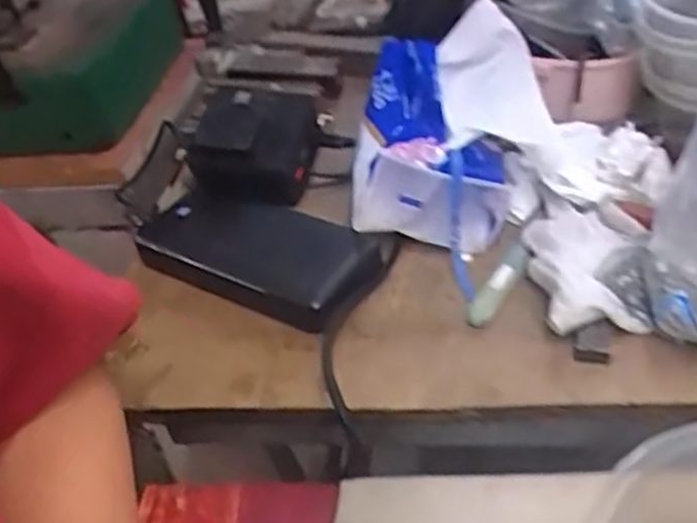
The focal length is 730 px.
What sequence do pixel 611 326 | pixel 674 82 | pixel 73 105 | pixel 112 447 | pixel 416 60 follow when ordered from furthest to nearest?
1. pixel 73 105
2. pixel 416 60
3. pixel 674 82
4. pixel 611 326
5. pixel 112 447

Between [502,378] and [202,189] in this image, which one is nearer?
[502,378]

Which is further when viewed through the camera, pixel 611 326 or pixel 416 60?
pixel 416 60

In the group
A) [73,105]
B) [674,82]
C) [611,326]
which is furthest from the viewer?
[73,105]

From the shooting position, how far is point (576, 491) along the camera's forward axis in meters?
0.360

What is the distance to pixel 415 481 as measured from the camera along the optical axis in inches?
15.10

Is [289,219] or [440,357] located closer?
[440,357]

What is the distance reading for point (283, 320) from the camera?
17.10 inches

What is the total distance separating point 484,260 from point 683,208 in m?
0.129

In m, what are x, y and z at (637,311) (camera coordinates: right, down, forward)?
(0.156, 0.027, 0.387)

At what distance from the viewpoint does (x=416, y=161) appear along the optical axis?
42.5cm

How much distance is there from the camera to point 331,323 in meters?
0.410

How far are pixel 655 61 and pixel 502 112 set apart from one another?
0.335ft

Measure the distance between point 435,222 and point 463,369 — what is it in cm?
9.6

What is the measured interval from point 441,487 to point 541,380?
0.254 feet

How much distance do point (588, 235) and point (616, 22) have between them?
16.2 cm

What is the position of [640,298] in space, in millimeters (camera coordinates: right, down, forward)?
(157, 20, 385)

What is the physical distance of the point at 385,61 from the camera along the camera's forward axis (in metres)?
0.511

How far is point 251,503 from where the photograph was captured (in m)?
0.385

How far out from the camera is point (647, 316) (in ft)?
1.274

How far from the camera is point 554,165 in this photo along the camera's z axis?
47.2cm

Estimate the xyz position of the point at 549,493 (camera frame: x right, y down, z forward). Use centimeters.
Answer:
(10.2, 11.7, 36.3)

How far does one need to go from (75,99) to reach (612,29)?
44.6 cm
